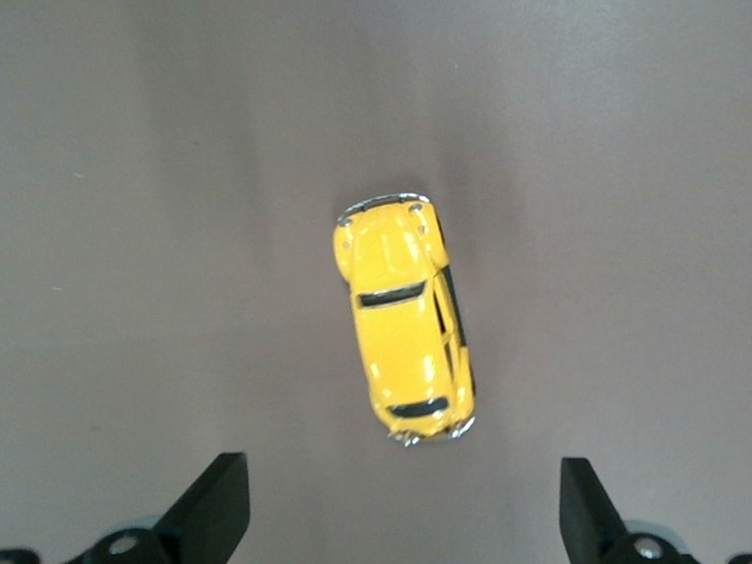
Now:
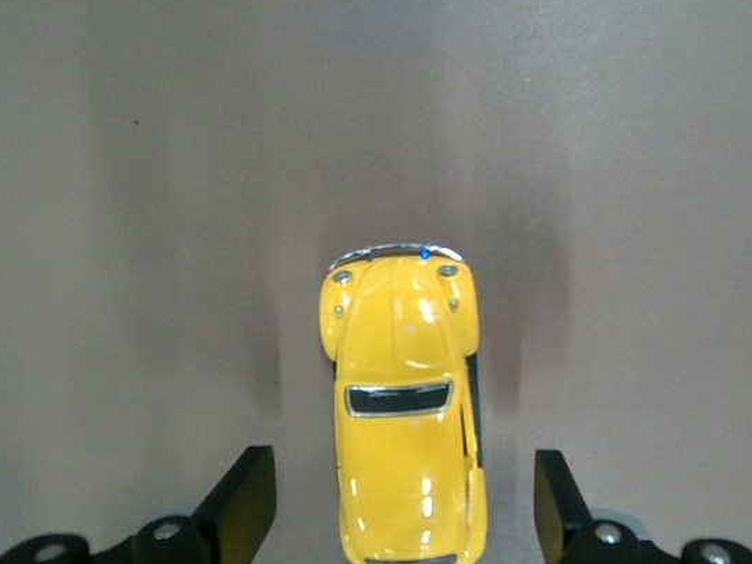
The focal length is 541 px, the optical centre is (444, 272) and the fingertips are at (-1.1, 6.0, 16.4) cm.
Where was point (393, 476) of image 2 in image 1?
[395, 346]
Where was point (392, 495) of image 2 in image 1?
[396, 360]
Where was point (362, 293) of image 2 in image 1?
[361, 232]
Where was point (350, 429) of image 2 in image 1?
[362, 318]
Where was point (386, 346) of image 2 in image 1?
[380, 263]
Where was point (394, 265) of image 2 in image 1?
[380, 210]
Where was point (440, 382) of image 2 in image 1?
[418, 281]
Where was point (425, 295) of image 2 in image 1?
[403, 228]
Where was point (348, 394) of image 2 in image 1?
[359, 299]
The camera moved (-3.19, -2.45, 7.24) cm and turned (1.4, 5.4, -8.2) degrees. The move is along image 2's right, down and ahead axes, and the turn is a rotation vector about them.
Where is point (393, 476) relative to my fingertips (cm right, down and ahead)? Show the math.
In image 1: (395, 346)
Lens distortion: small
Corrected for the turn = (395, 346) rotated by (-1.4, -5.4, 8.2) degrees = (332, 349)
Shift in y = 349 - 476 = -127 px
Pixels from centre = 349 - 272 = 77 px
Depth = (focal length · move down - pixels from centre · move ahead) / shift = (541 · (-2.45) - 77 · 7.24) / (-127) = (-1325.45 - 557.48) / (-127) = -1882.93 / (-127) = 14.8 cm
Right of the camera = (x - centre x) · depth / focal length = (393 - 444) · 14.8 / 541 = -1.4 cm
Down from the camera = (y - centre y) · depth / focal length = (476 - 272) · 14.8 / 541 = 5.6 cm
From the fingertips = (right, down, depth) - fingertips = (-1.4, 5.6, 14.8) - (-1.1, 6.0, 16.4) = (-0.3, -0.4, -1.6) cm
Is that point where the fingertips would close? yes
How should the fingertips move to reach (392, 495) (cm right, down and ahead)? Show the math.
In image 1: (396, 360)
Lens distortion: small
Corrected for the turn = (396, 360) rotated by (-1.4, -5.4, 8.2) degrees = (331, 363)
Shift in y = 363 - 495 = -132 px
Pixels from centre = 363 - 272 = 91 px
Depth = (focal length · move down - pixels from centre · move ahead) / shift = (541 · (-2.45) - 91 · 7.24) / (-132) = (-1325.45 - 658.84) / (-132) = -1984.29 / (-132) = 15.0 cm
Right of the camera = (x - centre x) · depth / focal length = (392 - 444) · 15.0 / 541 = -1.4 cm
Down from the camera = (y - centre y) · depth / focal length = (495 - 272) · 15.0 / 541 = 6.2 cm
From the fingertips = (right, down, depth) - fingertips = (-1.4, 6.2, 15.0) - (-1.1, 6.0, 16.4) = (-0.3, 0.2, -1.4) cm
Is that point where the fingertips would close? yes
